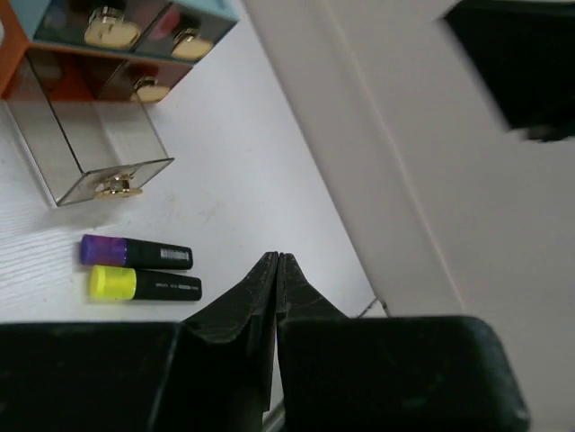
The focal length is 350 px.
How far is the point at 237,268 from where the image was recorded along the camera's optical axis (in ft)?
1.384

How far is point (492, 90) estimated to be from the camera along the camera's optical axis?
20.8 cm

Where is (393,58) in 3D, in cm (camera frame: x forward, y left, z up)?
(57.8, -17.2, 26.8)

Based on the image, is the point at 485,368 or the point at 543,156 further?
the point at 543,156

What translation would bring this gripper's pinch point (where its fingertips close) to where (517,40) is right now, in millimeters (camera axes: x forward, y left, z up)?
(43, -132, 116)

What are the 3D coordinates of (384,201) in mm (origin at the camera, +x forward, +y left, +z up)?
(633, -171, 36)

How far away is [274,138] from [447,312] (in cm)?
43.0

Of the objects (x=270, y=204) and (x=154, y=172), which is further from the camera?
(x=270, y=204)

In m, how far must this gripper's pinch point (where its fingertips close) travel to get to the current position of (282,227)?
0.372

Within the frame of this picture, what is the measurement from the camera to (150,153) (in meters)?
0.319

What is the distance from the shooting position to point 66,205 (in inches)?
11.46

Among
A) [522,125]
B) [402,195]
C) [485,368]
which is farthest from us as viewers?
[402,195]

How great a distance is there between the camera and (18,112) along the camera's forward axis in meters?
0.288

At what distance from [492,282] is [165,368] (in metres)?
0.644

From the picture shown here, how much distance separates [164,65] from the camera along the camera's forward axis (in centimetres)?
34.4

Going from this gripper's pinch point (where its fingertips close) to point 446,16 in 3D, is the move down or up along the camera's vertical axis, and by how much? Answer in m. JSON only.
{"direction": "up", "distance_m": 0.136}

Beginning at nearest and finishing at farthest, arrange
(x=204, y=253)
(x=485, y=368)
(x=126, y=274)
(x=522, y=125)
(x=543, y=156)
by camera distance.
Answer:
(x=485, y=368) < (x=522, y=125) < (x=126, y=274) < (x=204, y=253) < (x=543, y=156)

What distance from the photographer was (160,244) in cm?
33.6

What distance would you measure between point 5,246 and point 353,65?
0.563m

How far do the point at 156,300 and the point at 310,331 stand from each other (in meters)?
0.317

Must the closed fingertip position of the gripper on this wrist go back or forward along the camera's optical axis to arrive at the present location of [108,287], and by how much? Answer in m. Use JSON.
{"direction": "forward", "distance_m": 0.135}

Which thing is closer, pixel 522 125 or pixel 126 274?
pixel 522 125

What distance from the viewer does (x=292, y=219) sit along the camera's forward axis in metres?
0.551

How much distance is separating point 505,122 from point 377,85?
1.394 ft

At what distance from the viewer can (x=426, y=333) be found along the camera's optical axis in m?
0.033

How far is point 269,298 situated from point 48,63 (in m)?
0.292

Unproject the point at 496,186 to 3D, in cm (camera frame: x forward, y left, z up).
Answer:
(54.0, -32.0, 5.3)
